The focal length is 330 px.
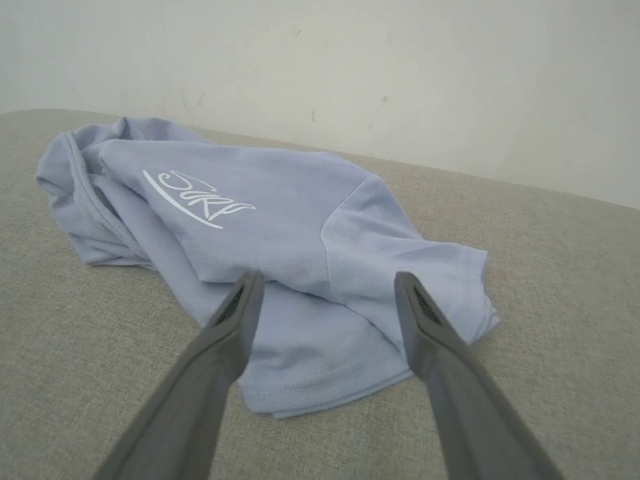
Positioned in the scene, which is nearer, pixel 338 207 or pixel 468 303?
pixel 468 303

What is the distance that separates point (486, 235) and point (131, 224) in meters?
0.291

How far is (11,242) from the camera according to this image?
26.0cm

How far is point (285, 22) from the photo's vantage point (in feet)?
1.695

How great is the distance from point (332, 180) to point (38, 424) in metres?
0.228

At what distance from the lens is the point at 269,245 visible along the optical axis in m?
0.180

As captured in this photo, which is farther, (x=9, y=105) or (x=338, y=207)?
(x=9, y=105)

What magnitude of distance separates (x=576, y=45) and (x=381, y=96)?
278 millimetres

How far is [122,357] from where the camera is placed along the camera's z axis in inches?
7.85

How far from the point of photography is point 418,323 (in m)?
0.084

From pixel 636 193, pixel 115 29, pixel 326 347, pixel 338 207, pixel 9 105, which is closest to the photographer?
pixel 326 347

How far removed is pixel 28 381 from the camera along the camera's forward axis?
191 millimetres

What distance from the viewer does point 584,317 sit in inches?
9.31

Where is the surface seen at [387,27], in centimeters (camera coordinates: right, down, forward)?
(10.1, -31.7, 48.0)

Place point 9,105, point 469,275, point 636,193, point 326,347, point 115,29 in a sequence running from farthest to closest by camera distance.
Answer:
point 9,105
point 115,29
point 636,193
point 469,275
point 326,347

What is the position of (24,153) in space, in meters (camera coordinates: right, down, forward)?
(-0.346, -0.101, 0.382)

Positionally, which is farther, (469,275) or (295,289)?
(469,275)

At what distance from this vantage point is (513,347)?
0.213m

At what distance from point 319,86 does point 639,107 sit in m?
0.487

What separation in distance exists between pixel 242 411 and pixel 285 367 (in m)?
0.033

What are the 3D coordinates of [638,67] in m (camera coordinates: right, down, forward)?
(0.439, -0.239, 0.417)

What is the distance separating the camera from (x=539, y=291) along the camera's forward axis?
253 millimetres

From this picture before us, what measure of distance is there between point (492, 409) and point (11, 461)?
238 millimetres
